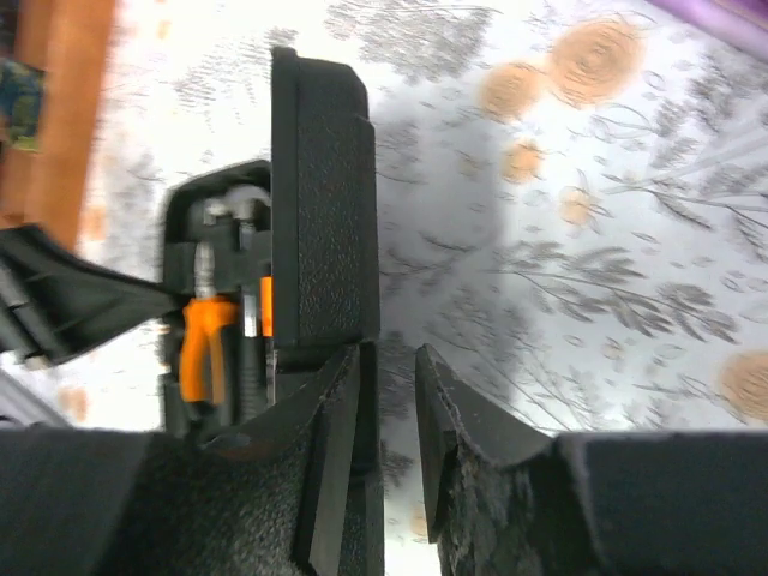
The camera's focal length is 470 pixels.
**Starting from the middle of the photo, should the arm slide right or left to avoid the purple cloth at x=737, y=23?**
left

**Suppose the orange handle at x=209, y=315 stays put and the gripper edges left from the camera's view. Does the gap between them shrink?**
yes

